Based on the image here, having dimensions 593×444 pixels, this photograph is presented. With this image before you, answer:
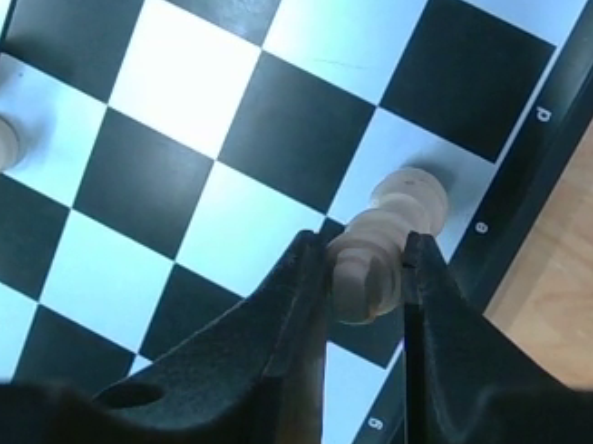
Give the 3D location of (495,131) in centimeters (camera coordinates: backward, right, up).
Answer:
(-18.0, 4.7, 2.1)

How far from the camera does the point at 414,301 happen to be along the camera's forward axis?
0.107 metres

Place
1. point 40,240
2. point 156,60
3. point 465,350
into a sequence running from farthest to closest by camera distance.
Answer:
1. point 40,240
2. point 156,60
3. point 465,350

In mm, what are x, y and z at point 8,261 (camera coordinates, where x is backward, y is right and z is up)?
(-230, -79, -10)

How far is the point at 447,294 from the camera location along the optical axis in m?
0.108

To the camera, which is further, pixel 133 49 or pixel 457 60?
pixel 133 49

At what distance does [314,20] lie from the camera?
0.603 ft

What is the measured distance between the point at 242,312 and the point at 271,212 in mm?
99

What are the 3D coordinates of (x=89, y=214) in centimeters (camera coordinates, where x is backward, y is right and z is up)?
(-21.8, -5.4, 0.2)

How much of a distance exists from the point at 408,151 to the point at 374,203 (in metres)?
0.020

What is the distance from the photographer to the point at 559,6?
0.548 ft

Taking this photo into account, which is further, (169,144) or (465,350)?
(169,144)

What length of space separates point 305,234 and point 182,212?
0.223ft

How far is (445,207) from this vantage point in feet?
0.590

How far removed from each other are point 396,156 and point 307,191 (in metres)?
0.025

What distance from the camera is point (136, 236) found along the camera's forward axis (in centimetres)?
21.6

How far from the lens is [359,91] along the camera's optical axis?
0.186m

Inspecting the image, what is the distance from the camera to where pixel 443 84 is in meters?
0.180

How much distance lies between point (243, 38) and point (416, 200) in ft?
0.193

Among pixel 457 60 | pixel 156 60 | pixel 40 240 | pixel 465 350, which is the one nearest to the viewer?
pixel 465 350

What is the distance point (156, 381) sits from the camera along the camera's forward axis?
8.3 centimetres

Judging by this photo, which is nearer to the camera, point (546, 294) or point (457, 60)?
point (457, 60)

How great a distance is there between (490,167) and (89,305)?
11.8 centimetres
